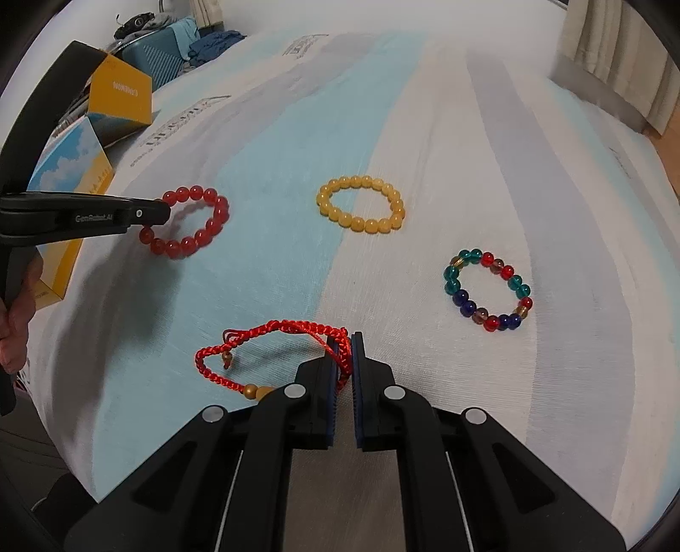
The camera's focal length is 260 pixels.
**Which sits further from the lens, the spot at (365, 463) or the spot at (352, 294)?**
The spot at (352, 294) is further away.

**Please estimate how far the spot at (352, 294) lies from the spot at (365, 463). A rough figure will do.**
~4 in

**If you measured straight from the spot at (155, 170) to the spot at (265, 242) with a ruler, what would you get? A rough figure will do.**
roughly 9 in

